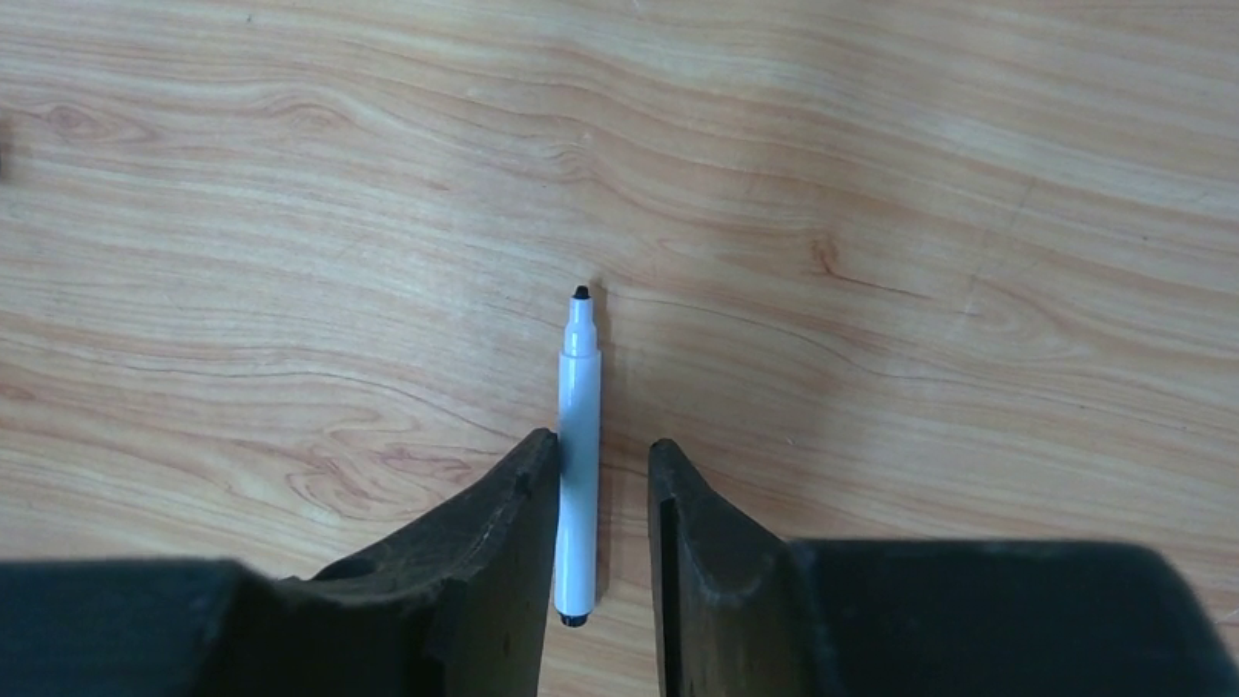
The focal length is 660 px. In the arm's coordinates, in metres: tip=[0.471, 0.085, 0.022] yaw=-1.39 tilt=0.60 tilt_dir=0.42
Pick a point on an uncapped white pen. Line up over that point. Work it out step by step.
Uncapped white pen: pixel (579, 445)
Going straight down, the gripper lands at: (601, 444)
Gap right in the picture ≈ -0.004 m
Gap up in the picture ≈ 0.001 m
Picture right, in the arm's axes = (cos(yaw), sin(yaw)) = (cos(-1.39), sin(-1.39)) = (0.180, -0.984)
Picture up, in the arm's axes = (-sin(yaw), cos(yaw)) = (0.984, 0.180)
Move = gap right × picture right + gap up × picture up = -0.004 × (0.180, -0.984) + 0.001 × (0.984, 0.180) = (0.000, 0.004) m
Target = tip + move = (0.471, 0.085) + (0.000, 0.004) = (0.471, 0.089) m
Distance to move = √(0.000² + 0.004²) = 0.004 m
Lined up to begin with (within 0.02 m)? 0.004 < 0.02, so yes
